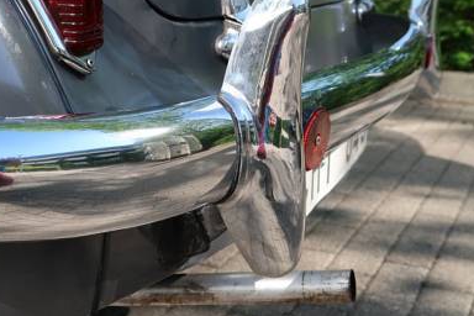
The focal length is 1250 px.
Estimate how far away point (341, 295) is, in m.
1.42
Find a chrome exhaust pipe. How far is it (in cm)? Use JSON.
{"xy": [247, 289], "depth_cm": 144.3}
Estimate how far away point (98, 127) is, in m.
1.20
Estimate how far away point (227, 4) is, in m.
1.47
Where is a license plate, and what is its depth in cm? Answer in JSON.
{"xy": [333, 169], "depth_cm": 172.3}
